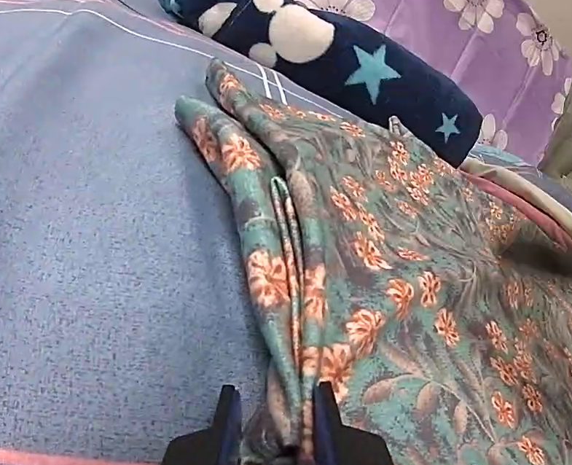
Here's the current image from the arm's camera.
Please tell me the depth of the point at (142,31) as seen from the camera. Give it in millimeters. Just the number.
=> 284
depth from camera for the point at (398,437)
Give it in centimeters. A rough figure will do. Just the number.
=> 12
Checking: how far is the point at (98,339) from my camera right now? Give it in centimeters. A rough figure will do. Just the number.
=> 11
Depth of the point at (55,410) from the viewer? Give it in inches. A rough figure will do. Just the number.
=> 4
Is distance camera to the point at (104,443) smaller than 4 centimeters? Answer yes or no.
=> No
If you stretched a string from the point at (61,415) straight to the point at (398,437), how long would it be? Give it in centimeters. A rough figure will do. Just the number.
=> 10
